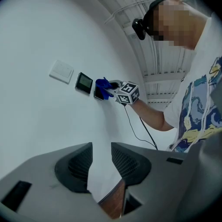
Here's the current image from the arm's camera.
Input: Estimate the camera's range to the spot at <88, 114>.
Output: 32.9 centimetres
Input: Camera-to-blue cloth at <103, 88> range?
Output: 36.5 centimetres
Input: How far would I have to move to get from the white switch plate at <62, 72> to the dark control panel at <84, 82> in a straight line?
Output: 11.5 centimetres
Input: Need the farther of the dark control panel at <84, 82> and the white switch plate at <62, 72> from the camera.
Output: the dark control panel
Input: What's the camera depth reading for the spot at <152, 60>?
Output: 159.9 centimetres
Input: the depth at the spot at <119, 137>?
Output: 62.4 centimetres
